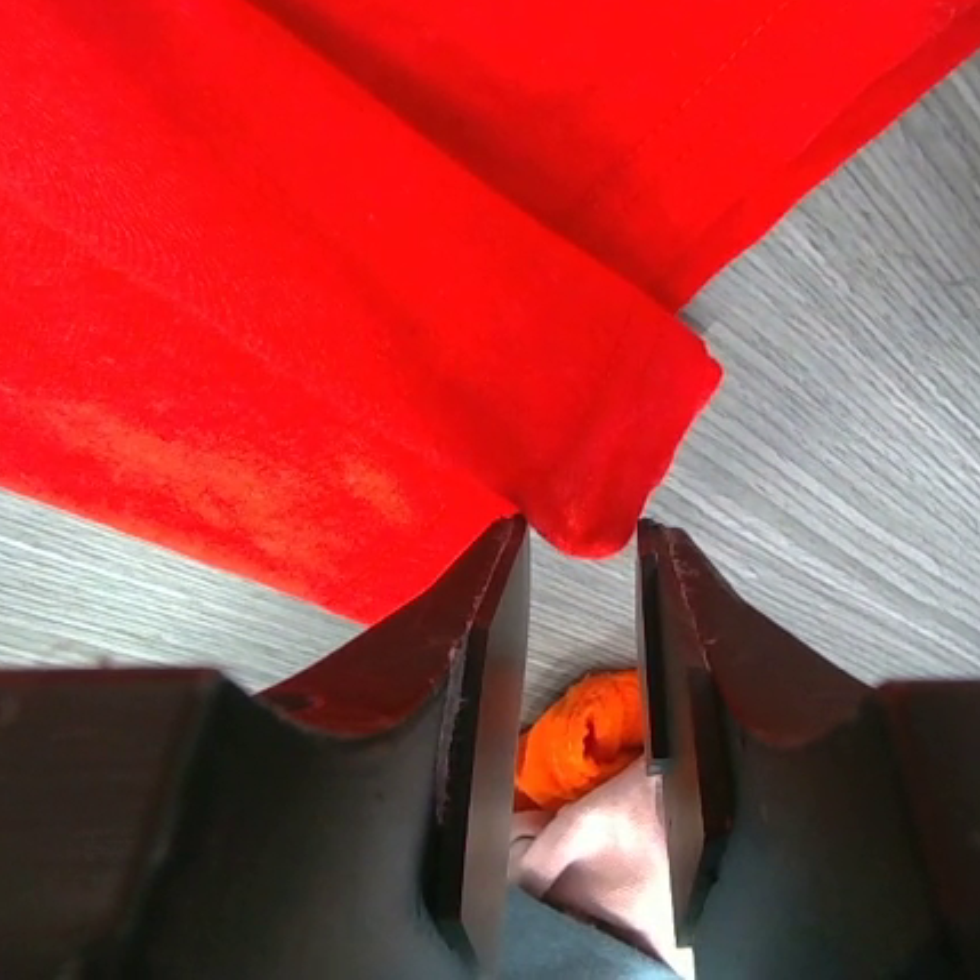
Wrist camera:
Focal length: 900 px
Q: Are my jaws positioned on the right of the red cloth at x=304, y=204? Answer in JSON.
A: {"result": true}
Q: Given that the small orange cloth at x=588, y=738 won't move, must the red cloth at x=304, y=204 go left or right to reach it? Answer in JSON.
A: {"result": "right"}
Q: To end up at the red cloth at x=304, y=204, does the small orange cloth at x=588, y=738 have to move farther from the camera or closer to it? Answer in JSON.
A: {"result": "closer"}
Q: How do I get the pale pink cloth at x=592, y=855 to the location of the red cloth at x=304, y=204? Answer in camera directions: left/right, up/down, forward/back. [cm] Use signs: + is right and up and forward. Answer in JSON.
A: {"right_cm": -4.2, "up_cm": 13.8, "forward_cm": -8.5}
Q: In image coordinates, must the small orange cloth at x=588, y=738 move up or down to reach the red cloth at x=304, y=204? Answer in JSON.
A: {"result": "up"}
